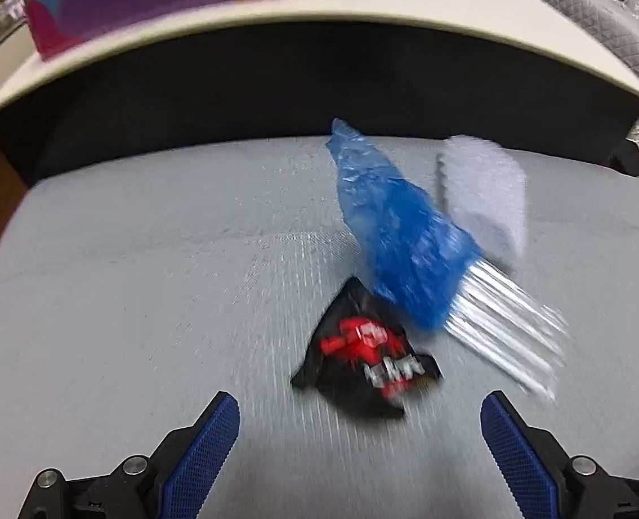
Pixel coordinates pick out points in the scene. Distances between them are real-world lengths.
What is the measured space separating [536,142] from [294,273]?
0.227 meters

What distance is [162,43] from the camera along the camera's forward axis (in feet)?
0.567

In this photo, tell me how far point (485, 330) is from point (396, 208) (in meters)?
0.092

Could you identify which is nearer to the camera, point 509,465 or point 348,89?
point 509,465

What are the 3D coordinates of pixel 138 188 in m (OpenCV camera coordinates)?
(-0.132, -0.054, 0.224)

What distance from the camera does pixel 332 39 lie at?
183 millimetres

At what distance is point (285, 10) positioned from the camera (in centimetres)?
17.0

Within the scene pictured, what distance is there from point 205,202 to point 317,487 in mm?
177

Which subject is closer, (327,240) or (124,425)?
(124,425)

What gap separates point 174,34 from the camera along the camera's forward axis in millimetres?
169

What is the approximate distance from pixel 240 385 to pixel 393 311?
84 millimetres

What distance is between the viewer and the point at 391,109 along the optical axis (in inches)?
8.94

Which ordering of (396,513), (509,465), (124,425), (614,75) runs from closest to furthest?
1. (509,465)
2. (396,513)
3. (124,425)
4. (614,75)

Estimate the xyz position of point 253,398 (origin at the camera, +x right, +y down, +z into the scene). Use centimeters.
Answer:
(-3.3, 6.5, 15.5)

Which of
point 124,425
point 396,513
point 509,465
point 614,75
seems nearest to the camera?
point 509,465

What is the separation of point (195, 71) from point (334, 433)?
0.229 m

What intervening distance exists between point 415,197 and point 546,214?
0.490 feet

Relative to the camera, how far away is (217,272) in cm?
18.9

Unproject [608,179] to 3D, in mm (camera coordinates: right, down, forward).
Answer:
(269, -88, 239)

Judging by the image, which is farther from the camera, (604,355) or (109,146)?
(109,146)

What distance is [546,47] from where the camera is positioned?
0.573ft

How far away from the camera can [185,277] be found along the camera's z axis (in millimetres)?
188

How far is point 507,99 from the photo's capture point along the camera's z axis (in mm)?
209
